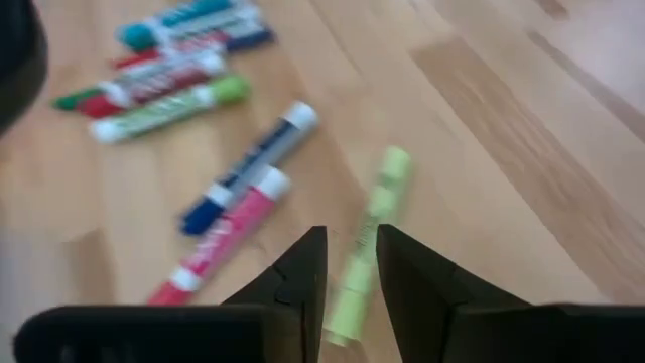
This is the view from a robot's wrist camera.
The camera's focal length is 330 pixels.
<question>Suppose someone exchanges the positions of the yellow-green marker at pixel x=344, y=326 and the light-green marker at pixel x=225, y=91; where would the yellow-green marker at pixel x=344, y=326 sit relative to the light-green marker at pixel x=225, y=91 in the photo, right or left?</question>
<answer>left</answer>
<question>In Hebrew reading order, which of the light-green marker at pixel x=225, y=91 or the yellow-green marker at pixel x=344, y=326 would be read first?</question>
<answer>the yellow-green marker</answer>
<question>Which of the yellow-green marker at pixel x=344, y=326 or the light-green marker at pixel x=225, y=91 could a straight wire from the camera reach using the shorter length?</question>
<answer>the yellow-green marker</answer>
